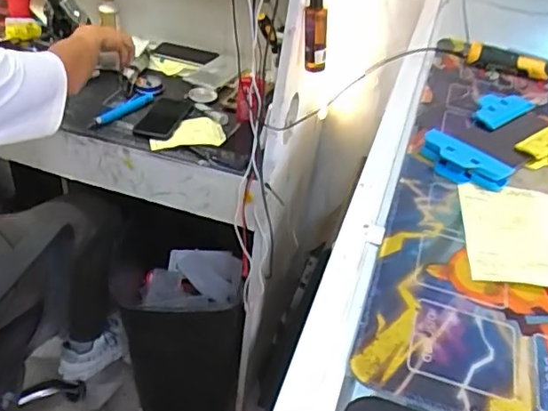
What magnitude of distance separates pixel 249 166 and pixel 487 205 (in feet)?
1.813

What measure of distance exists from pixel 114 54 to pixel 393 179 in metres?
0.832

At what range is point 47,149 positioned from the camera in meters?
1.111

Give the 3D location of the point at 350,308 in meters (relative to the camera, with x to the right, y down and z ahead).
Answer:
(0.060, 0.081, 0.450)

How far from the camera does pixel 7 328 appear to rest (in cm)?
106.1

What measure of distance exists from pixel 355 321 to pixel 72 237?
74.7cm

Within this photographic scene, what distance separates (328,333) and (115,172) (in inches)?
31.93

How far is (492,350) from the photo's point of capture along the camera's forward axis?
1.417 ft

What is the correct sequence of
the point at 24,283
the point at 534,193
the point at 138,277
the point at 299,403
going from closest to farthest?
the point at 299,403, the point at 534,193, the point at 24,283, the point at 138,277

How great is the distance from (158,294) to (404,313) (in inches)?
44.09

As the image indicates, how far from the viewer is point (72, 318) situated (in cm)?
152.1

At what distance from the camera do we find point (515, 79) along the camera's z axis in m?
0.794

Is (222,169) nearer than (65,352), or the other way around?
(222,169)

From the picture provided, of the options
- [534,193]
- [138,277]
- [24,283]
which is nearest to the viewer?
[534,193]

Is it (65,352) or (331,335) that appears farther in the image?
(65,352)

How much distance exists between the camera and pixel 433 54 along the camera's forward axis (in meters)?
0.836

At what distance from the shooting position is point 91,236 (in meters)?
1.304

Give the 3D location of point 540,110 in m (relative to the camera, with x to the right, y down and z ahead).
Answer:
(0.336, -0.119, 0.730)

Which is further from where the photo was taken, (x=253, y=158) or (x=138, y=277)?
(x=138, y=277)

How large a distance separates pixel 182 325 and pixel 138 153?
1.278 ft

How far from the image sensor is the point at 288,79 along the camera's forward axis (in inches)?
39.22

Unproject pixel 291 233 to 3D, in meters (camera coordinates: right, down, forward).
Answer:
(0.043, 0.068, 1.389)

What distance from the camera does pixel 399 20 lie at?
130.5 centimetres
